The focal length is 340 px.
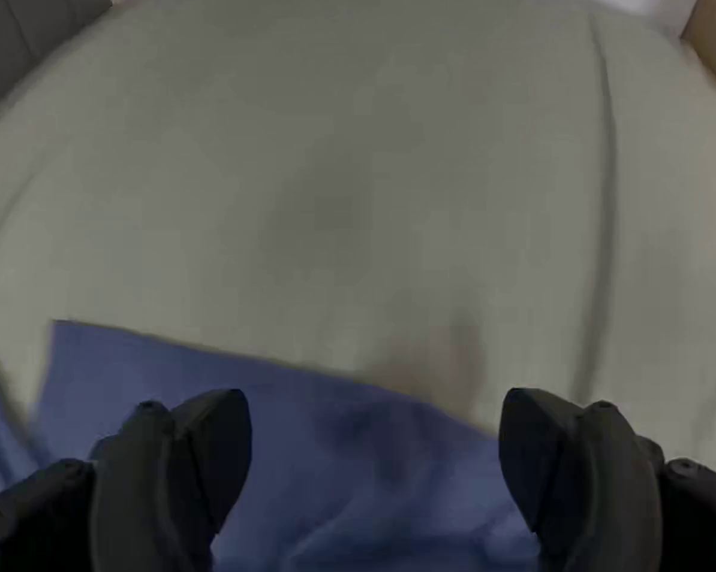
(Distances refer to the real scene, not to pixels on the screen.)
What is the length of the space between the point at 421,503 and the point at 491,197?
156 mm

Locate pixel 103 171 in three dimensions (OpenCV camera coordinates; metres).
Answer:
(-0.208, -0.086, 0.215)

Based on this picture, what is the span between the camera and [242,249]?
0.569 ft

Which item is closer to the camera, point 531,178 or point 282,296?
point 282,296

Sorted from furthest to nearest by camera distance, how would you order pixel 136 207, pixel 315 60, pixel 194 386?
pixel 315 60
pixel 136 207
pixel 194 386

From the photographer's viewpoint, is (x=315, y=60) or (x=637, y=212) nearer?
(x=637, y=212)

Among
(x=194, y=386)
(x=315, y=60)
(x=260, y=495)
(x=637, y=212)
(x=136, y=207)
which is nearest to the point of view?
(x=260, y=495)

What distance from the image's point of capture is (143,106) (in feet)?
0.819

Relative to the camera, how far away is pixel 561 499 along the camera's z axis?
61 millimetres

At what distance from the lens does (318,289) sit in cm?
16.1

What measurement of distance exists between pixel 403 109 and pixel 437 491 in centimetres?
22.5

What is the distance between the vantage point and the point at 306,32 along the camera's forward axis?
0.281m

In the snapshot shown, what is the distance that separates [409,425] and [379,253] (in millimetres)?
82

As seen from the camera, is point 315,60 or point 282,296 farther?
point 315,60

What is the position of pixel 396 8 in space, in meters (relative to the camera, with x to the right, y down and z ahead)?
(0.042, -0.315, 0.299)

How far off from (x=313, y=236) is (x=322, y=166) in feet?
0.164

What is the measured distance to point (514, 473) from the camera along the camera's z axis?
0.089m

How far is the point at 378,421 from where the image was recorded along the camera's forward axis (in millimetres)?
132

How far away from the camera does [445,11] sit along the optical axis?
11.50 inches

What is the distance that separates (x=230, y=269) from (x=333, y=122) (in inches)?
4.77

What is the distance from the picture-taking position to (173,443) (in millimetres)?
67

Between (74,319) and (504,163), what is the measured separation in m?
0.283

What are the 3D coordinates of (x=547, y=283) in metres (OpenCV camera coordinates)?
(0.094, 0.001, 0.153)
